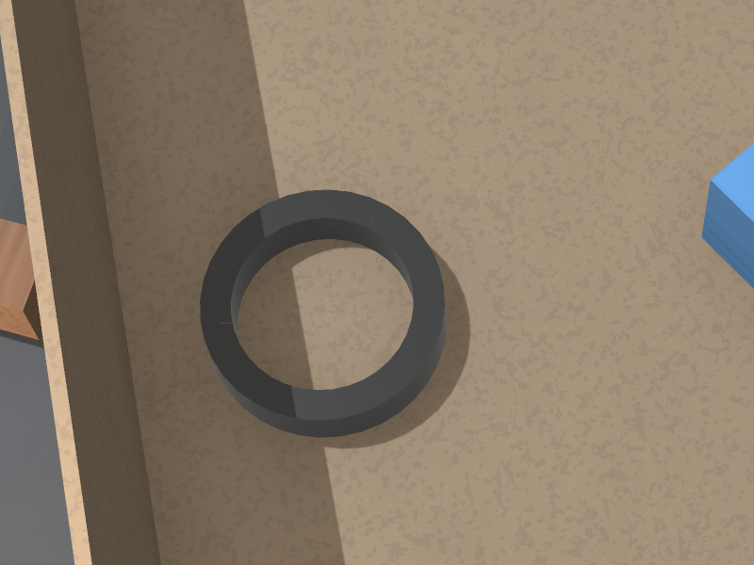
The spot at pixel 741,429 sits 1058 millimetres from the camera.
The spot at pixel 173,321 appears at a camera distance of 1091 millimetres.
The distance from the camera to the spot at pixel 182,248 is 1102 millimetres.
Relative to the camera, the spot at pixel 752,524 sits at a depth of 1044 millimetres.
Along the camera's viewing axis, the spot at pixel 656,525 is 1046 millimetres out.
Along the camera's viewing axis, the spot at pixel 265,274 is 1096 millimetres out.
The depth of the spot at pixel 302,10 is 1139 millimetres.
